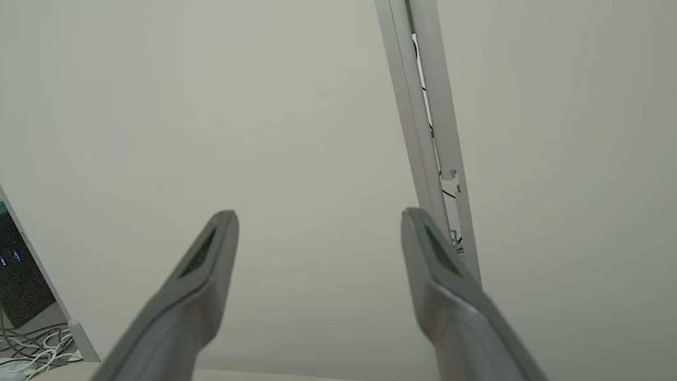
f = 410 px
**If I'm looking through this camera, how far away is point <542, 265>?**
~60.5 centimetres.

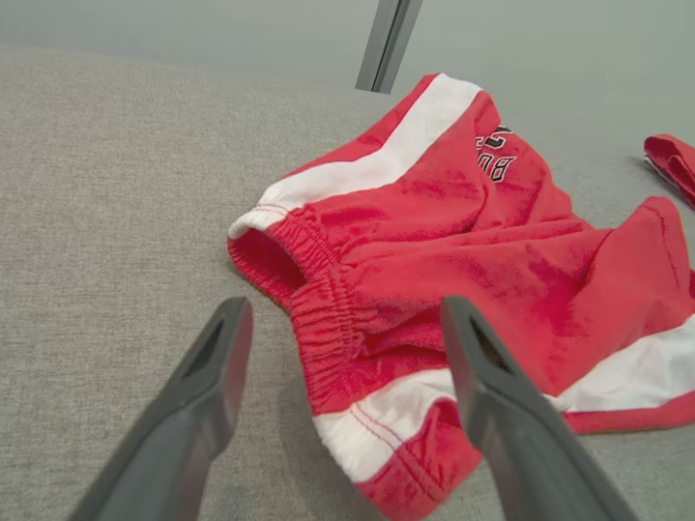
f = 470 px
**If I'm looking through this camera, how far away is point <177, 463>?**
~6.7 centimetres.

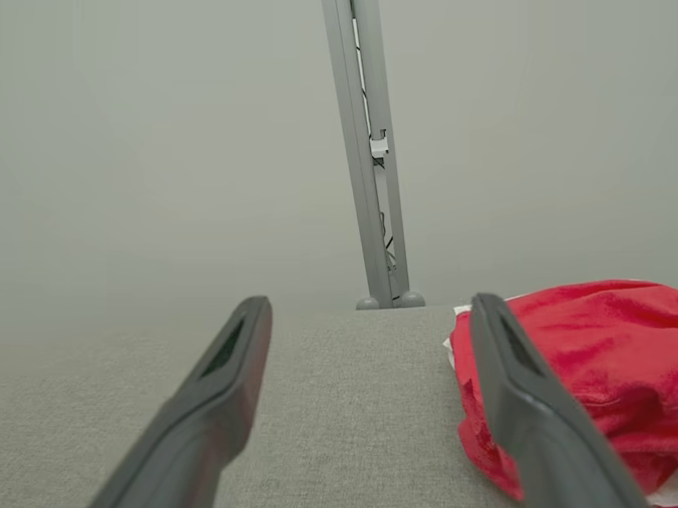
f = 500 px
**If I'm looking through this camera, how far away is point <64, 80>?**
~73.6 centimetres.

